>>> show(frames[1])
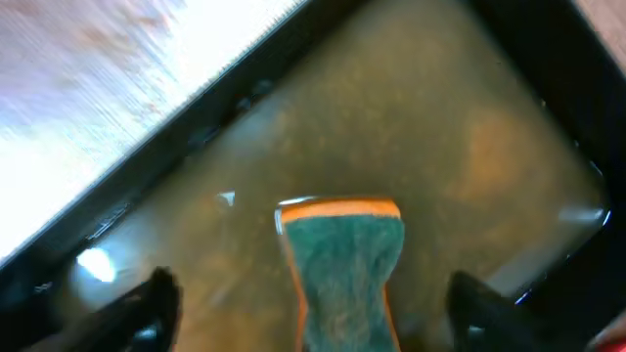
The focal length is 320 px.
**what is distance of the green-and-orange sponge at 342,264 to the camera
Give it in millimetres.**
131 millimeters

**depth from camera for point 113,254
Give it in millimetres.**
157 millimeters

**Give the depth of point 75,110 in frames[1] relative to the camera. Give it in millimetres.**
154 millimeters

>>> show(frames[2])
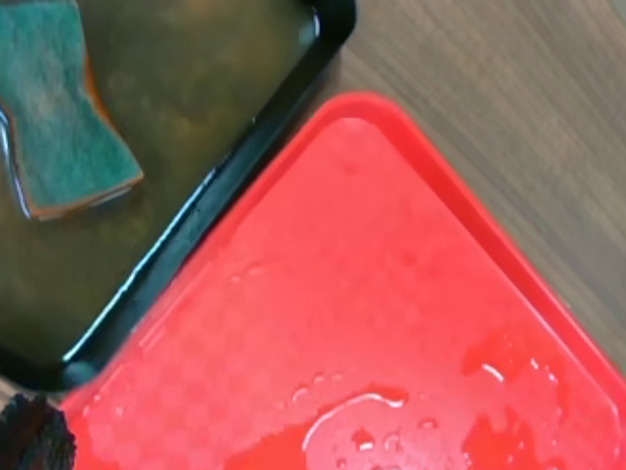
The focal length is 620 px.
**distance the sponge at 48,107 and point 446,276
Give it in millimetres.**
265 millimeters

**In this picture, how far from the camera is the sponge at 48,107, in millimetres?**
289 millimeters

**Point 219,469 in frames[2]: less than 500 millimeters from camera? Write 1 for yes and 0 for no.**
1

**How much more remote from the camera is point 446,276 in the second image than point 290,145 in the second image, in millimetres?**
60 millimeters

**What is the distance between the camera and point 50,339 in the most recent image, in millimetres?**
311 millimeters

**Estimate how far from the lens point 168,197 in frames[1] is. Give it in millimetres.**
157 millimeters

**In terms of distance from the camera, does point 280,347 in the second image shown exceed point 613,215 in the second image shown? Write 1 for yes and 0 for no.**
0

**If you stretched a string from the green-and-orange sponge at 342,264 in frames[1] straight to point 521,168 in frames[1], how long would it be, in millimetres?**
114 millimeters

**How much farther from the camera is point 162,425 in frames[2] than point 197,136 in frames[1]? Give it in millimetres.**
184 millimeters

